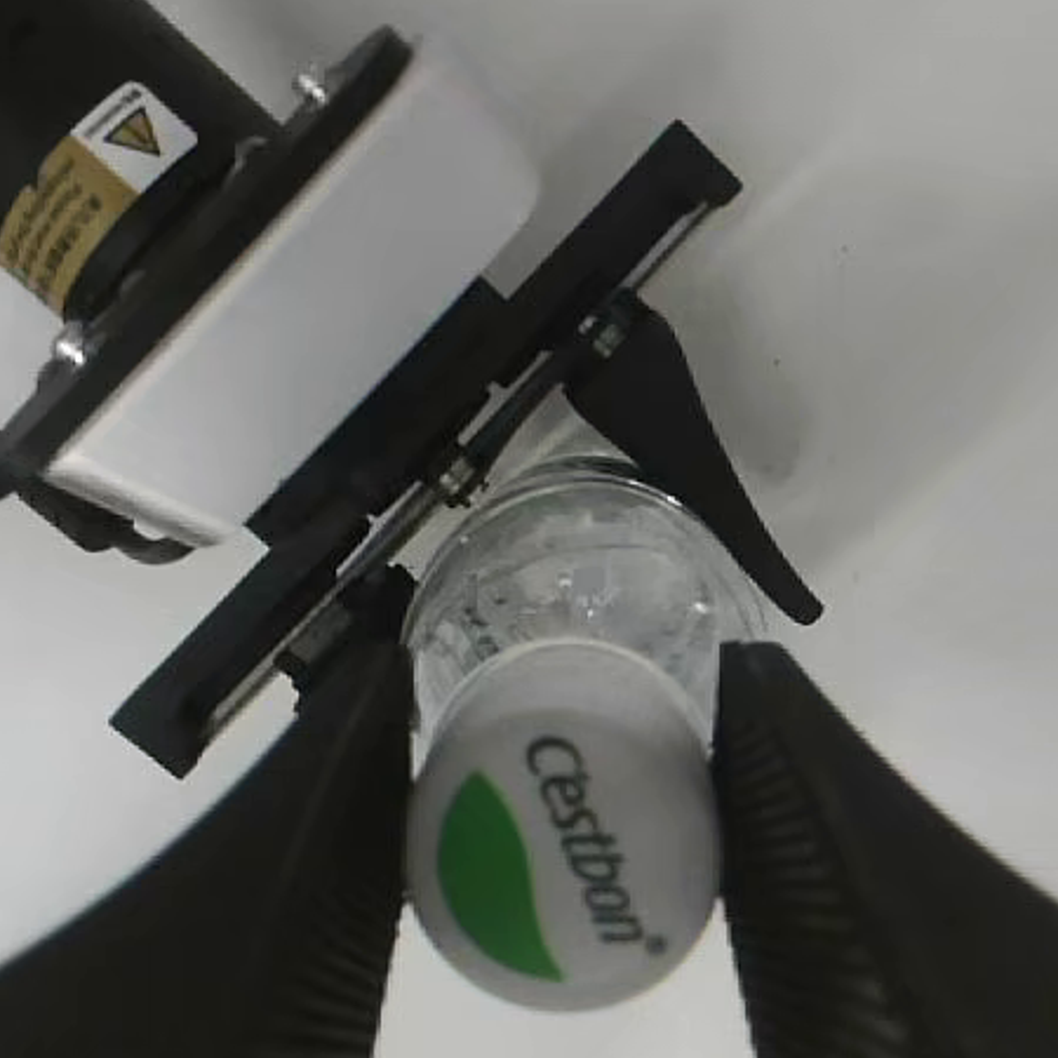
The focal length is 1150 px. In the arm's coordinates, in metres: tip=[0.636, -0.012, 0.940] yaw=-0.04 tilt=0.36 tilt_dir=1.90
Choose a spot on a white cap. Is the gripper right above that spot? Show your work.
White cap: pixel (560, 854)
Going straight down, the gripper lands at: (568, 729)
Gap right in the image ≈ 0.001 m
Gap up in the image ≈ -0.007 m
Image right, in the arm's axes = (cos(yaw), sin(yaw)) = (cos(-0.04), sin(-0.04)) = (0.999, -0.040)
Image up, in the arm's axes = (-sin(yaw), cos(yaw)) = (0.040, 0.999)
Move = gap right × image right + gap up × image up = 0.001 × (0.999, -0.040) + (-0.007) × (0.040, 0.999) = (0.001, -0.007) m
New position = tip + move = (0.636, -0.012) + (0.001, -0.007) = (0.637, -0.019) m
Distance to move = √(0.001² + (-0.007)²) = 0.007 m
Lined up (within 0.02 m)? 0.007 < 0.02, so yes
